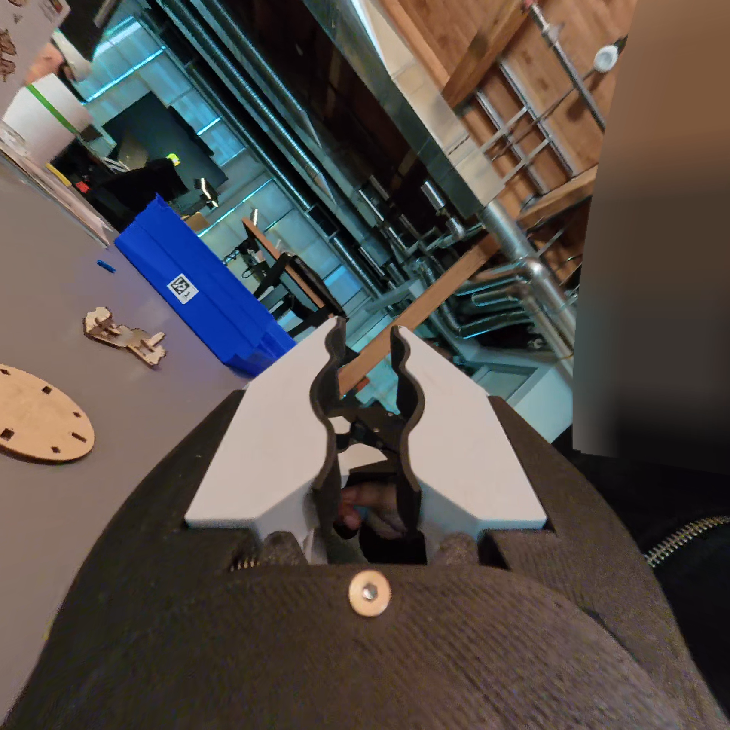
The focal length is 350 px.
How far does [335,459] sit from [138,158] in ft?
13.327

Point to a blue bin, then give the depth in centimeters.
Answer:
[194, 288], 53.3 centimeters

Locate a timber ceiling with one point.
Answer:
(476, 12)

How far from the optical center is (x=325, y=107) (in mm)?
4336

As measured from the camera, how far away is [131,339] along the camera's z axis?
10.98 inches

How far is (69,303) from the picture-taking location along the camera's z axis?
25.5 centimetres

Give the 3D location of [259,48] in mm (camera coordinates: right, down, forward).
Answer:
(-1250, -3781, 4089)

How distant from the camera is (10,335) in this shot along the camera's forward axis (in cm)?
17.5

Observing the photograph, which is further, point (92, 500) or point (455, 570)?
point (92, 500)

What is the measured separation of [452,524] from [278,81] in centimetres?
555.5

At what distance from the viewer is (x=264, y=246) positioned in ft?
5.722

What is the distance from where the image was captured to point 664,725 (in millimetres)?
39

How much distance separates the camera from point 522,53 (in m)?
2.474

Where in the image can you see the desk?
[29, 302]

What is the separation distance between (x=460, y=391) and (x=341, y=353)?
44mm

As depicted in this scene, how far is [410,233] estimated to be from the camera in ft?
15.684

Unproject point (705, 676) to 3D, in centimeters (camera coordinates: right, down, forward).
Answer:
(16.6, 15.2, 16.7)

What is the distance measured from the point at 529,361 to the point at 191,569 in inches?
154.64

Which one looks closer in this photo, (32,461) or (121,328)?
(32,461)

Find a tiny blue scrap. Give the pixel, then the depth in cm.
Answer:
[105, 265], 39.7 cm

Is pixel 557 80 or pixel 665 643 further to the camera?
pixel 557 80
